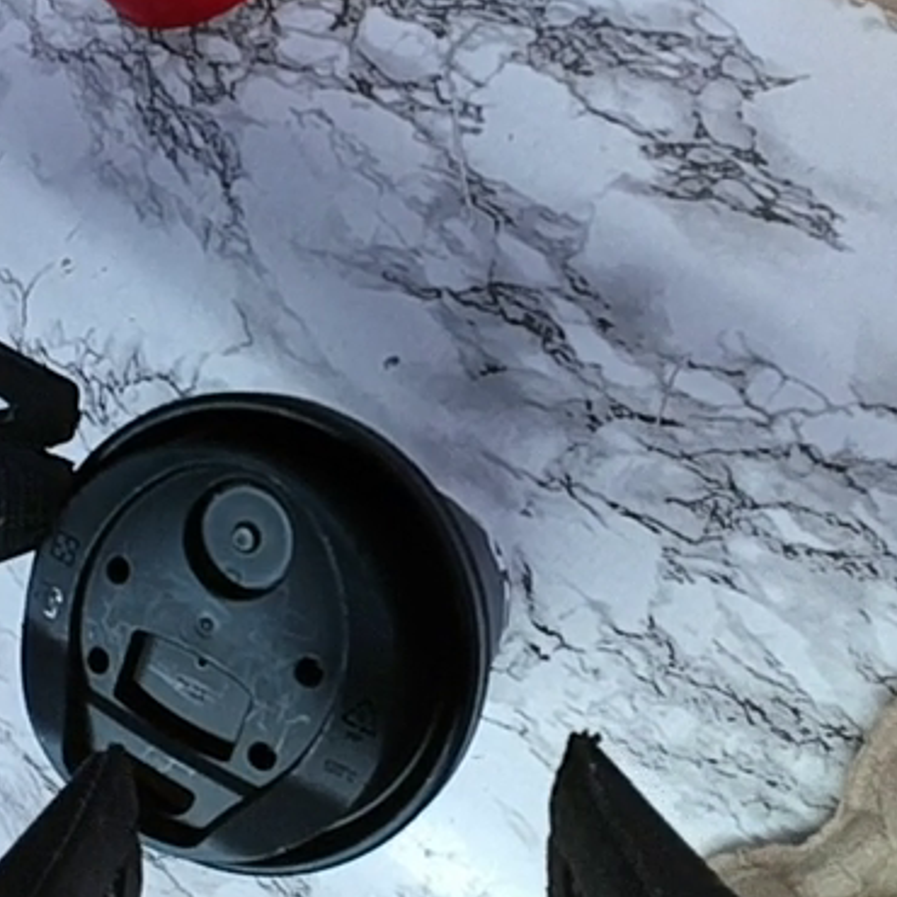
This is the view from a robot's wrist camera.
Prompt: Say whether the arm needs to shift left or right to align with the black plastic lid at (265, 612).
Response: left

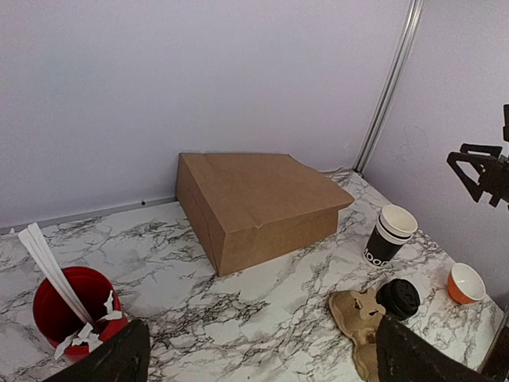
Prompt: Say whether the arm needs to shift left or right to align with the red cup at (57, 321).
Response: left

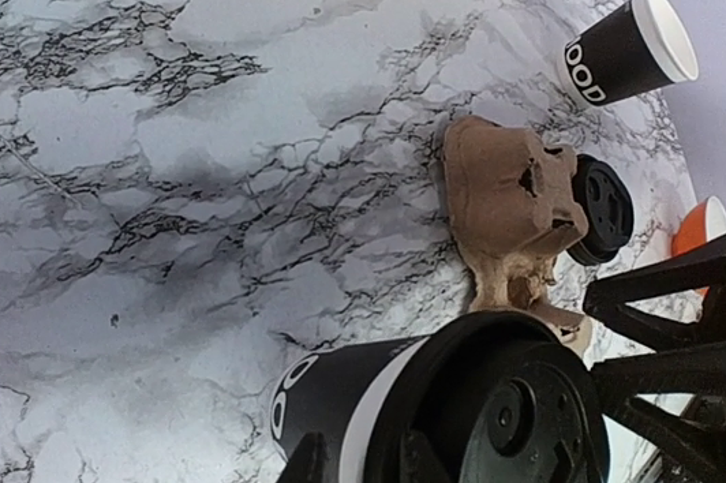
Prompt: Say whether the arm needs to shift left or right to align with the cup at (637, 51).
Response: right

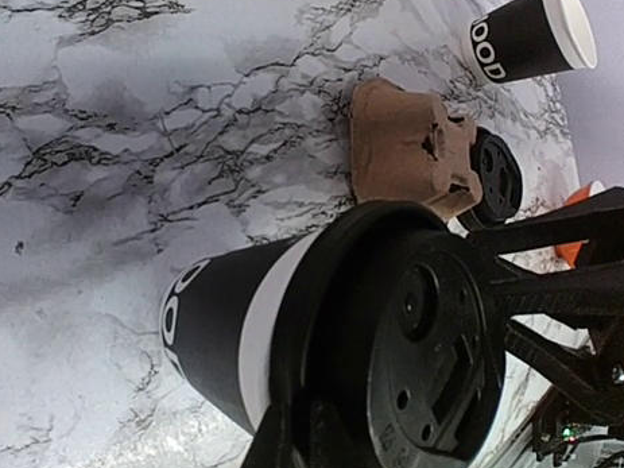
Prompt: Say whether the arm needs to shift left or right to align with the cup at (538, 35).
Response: right

